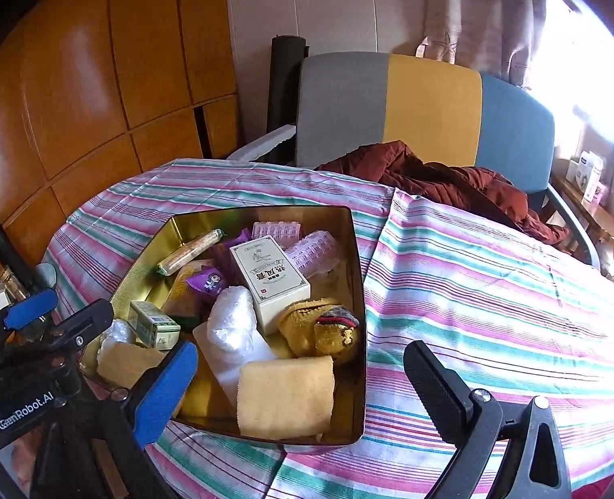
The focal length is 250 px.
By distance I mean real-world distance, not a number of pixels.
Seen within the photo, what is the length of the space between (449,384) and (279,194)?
1.443 ft

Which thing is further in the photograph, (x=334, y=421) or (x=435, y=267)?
(x=435, y=267)

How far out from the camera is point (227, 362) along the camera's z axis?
7.26 inches

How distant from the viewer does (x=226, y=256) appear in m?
0.295

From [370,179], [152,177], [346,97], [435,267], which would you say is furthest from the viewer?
[346,97]

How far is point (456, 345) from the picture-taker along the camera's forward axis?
215mm

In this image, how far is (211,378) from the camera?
206 mm

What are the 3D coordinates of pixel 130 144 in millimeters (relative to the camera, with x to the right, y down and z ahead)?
(-699, -441, 742)

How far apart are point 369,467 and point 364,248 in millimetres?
268

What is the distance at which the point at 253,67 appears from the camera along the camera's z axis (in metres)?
1.117

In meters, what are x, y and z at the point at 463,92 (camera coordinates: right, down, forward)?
(0.588, -0.606, 0.653)

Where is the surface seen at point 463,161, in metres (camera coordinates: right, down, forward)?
(0.601, -0.352, 0.775)

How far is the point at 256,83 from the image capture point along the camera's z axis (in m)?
1.179

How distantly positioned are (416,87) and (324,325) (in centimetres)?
95.8

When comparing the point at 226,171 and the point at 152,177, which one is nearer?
the point at 226,171

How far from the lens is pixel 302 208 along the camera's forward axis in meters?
0.333

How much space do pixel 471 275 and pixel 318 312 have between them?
0.239m

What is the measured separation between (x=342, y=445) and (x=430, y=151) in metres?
0.975

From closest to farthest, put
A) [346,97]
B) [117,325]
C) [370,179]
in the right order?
[117,325]
[370,179]
[346,97]

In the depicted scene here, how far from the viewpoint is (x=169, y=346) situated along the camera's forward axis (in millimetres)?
211

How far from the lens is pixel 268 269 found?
0.242m

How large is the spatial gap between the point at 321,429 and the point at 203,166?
701 mm

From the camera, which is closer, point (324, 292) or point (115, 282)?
point (324, 292)
